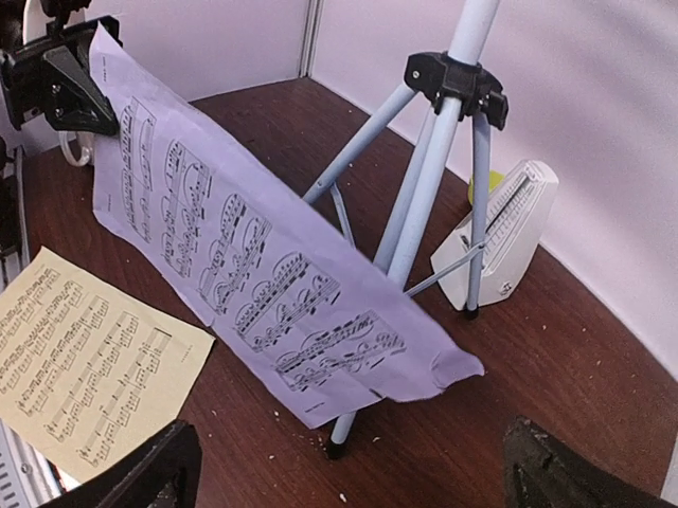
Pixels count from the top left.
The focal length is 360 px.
- Assess if the white metronome @ column 498, row 249 is at a larger distance from the camera than the point at column 336, row 472. (yes/no)
= yes
- Which would the camera see as farther away: the point at column 580, row 49 or the point at column 488, row 471?
= point at column 580, row 49
- Compare the depth of the point at column 428, row 130 and the point at column 628, row 238. Which is farther?
= point at column 628, row 238
- Is the point at column 329, row 29 more remote from the camera than the point at column 590, row 201? (yes/no)
= yes
- Estimate, in the real 3D scene, the distance from the white metronome @ column 498, row 249 to the point at column 329, row 29. Measure in centimeters. Just the number.
= 69.9
